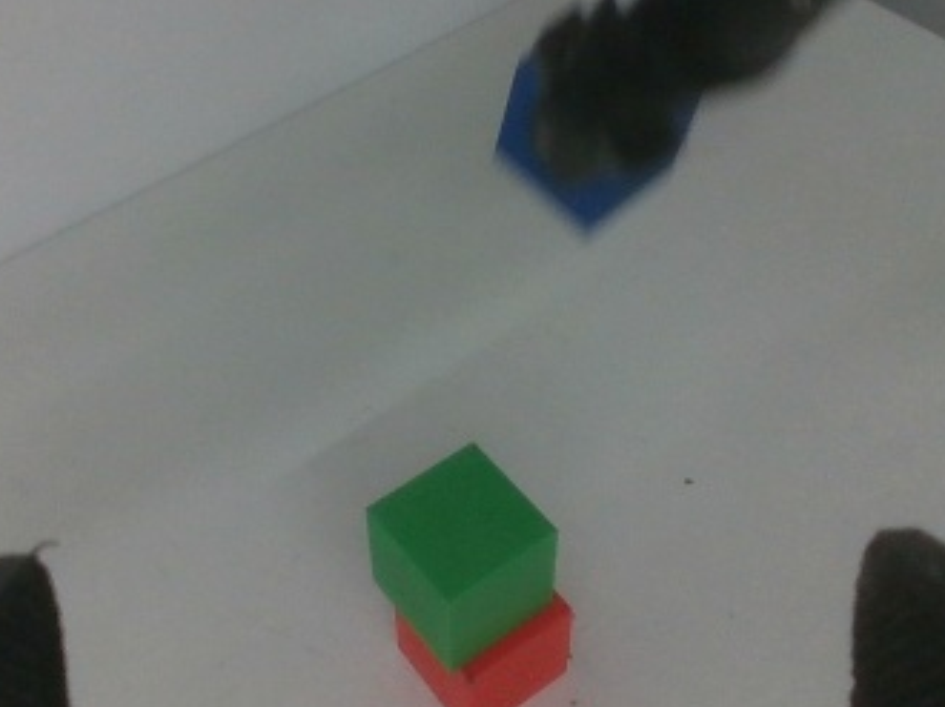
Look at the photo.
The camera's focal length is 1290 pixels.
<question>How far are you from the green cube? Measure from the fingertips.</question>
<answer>33.7 cm, roughly.</answer>
